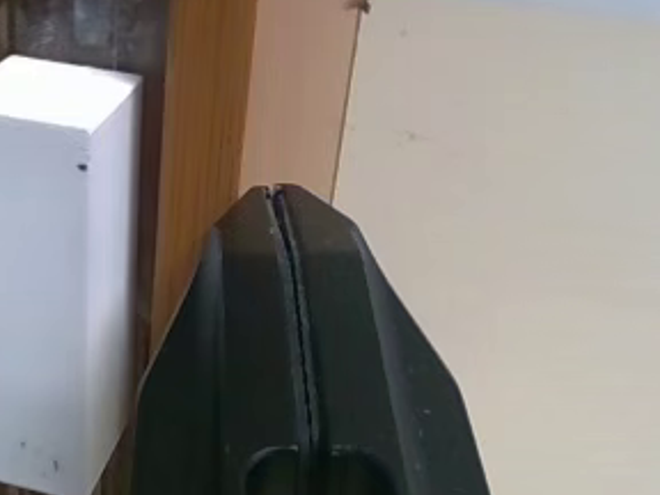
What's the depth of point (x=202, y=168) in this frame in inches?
3.8 inches
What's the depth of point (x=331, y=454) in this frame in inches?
2.7 inches
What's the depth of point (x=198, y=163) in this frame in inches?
3.8 inches
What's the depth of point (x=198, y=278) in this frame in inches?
3.7 inches
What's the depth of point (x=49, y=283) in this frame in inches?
3.7 inches
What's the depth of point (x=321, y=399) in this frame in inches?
2.9 inches
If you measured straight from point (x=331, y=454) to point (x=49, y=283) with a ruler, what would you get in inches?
1.5 inches
